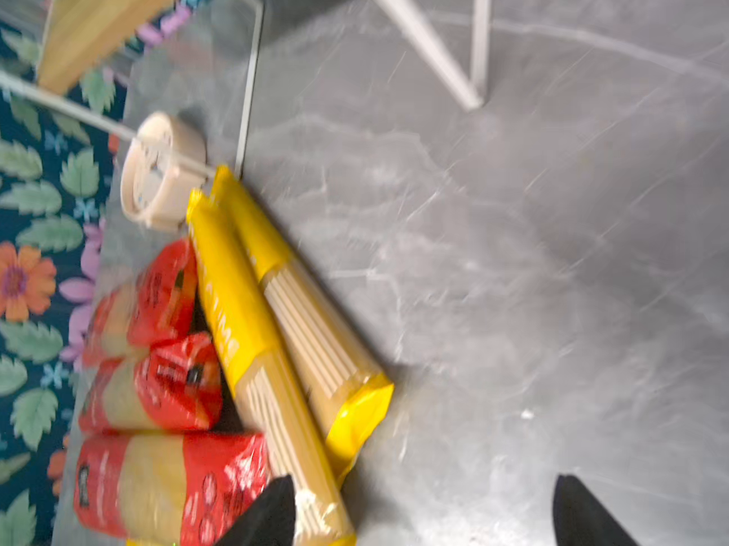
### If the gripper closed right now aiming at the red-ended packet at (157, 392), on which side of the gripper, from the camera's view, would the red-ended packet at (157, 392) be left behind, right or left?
left

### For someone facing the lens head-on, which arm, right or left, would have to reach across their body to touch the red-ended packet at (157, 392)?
left

